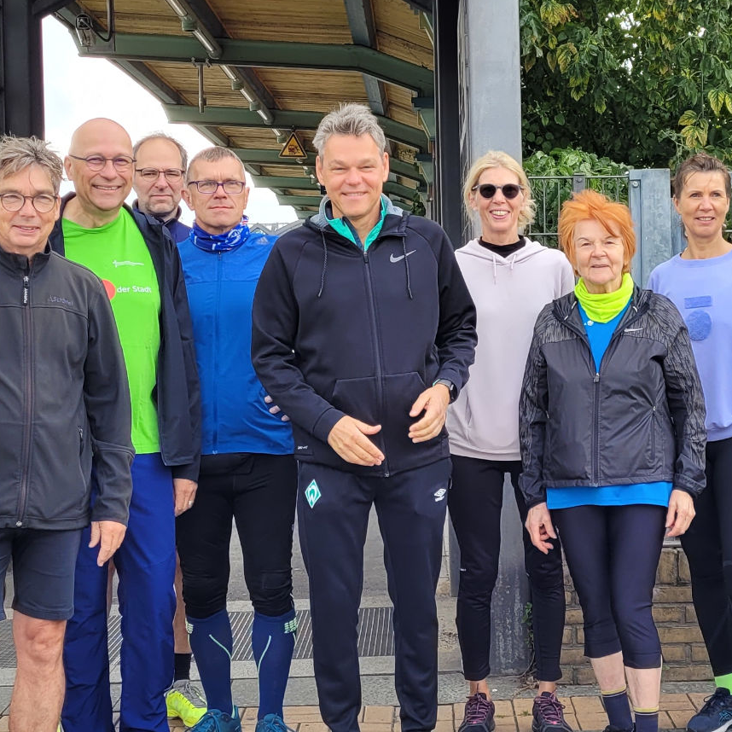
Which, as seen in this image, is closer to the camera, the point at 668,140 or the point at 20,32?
the point at 668,140

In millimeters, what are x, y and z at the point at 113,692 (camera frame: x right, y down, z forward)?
(-1009, 1299, 5074)

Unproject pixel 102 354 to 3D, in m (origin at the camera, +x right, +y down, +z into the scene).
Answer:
(-0.76, -0.03, 3.65)

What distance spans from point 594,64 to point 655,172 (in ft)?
4.89

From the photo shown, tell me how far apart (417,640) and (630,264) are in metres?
1.74

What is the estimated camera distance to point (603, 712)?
466cm

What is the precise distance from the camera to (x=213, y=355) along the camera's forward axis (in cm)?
415

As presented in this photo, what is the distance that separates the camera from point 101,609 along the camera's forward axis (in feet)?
12.9

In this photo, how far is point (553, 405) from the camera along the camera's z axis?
402cm

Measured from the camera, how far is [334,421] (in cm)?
375

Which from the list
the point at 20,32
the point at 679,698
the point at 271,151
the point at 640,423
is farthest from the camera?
the point at 271,151

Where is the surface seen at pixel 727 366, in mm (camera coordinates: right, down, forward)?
(1196, 0, 4214)

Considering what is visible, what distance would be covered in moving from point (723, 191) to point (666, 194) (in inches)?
35.5

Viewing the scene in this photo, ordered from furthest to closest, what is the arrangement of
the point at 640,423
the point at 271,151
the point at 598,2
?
the point at 271,151 → the point at 598,2 → the point at 640,423

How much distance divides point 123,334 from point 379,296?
81cm

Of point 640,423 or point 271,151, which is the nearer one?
point 640,423

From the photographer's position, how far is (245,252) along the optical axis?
13.9 feet

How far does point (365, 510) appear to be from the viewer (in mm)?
3969

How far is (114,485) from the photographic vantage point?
370 centimetres

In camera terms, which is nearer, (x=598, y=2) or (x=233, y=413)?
(x=233, y=413)

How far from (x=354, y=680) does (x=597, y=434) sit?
3.51 feet

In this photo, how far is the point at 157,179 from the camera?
4.29 meters

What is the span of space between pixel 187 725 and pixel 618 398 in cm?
199
